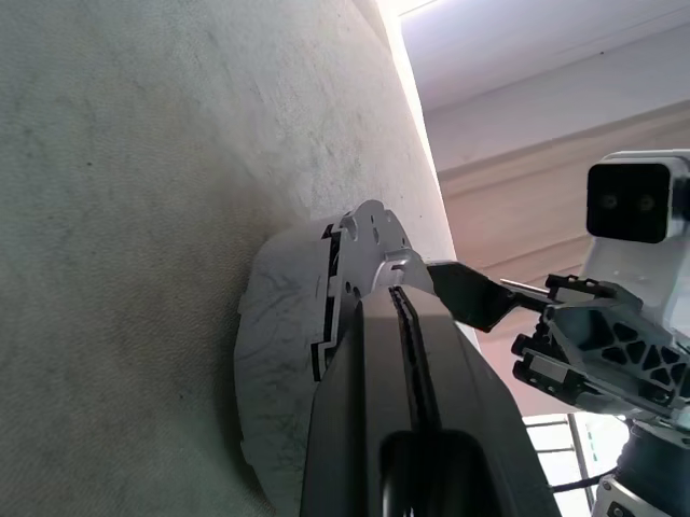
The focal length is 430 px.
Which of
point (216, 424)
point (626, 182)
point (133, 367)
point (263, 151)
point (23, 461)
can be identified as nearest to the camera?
point (23, 461)

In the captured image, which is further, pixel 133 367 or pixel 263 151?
pixel 263 151

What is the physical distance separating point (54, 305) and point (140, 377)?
0.072ft

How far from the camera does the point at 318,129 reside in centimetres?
20.4

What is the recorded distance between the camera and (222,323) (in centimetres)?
11.0

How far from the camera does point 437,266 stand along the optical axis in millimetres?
199

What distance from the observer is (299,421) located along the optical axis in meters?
0.093

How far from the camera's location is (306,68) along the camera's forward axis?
208 mm

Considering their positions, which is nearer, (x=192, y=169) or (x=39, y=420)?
(x=39, y=420)

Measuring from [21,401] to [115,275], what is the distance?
0.088 ft

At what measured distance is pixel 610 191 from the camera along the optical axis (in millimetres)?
196

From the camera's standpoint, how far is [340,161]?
0.222m

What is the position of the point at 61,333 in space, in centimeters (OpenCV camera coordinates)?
(-4.7, 1.2, 6.9)

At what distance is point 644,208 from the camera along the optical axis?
18.6 centimetres

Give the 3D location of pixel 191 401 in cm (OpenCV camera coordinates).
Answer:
(-3.4, 3.2, 9.5)

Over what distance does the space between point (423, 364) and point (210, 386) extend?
0.059 m

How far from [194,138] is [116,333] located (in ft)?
0.191

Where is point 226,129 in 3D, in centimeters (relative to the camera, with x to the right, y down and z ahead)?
(-3.6, -4.1, 13.0)

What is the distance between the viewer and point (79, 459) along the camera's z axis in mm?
68

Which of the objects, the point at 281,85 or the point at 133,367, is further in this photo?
the point at 281,85

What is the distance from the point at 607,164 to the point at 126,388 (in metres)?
0.215

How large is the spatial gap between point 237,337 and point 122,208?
0.132 ft

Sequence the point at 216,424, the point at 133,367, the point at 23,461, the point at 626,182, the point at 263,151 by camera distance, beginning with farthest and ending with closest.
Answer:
the point at 626,182
the point at 263,151
the point at 216,424
the point at 133,367
the point at 23,461
